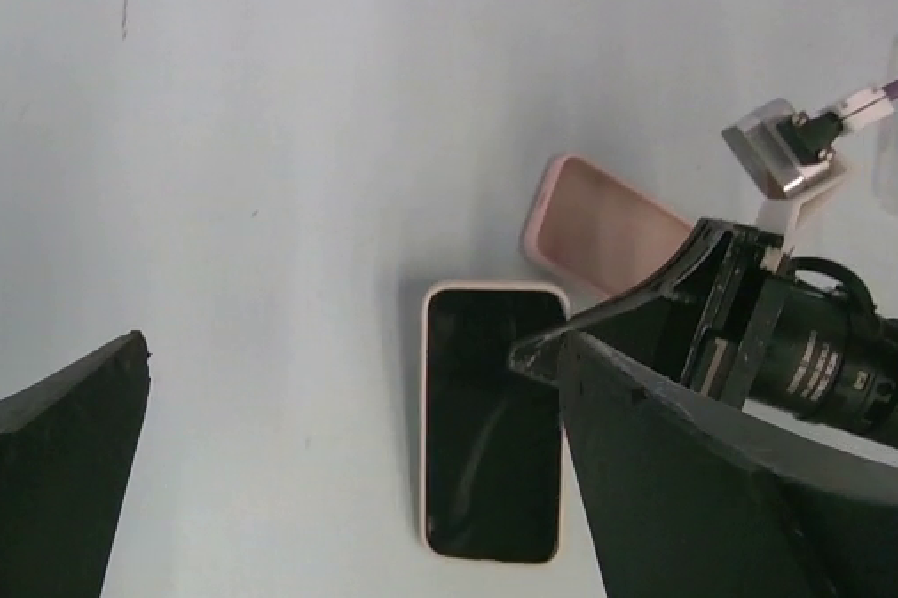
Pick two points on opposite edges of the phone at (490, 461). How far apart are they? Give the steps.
Real span ≈ 15.3 cm
Edges: (488, 559), (496, 282)
Apparent span = √((496 − 488)² + (559 − 282)²) = 277 px
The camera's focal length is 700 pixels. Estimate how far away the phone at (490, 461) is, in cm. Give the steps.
Distance from the camera = focal length × real span ÷ apparent span = 700 × 15.3 ÷ 277 = 38.7 cm
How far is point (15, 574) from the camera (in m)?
0.091
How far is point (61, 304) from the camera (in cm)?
33.4
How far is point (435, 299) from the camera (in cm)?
38.4
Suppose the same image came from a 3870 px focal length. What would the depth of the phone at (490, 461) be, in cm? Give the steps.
Distance from the camera = focal length × real span ÷ apparent span = 3870 × 15.3 ÷ 277 = 213.8 cm
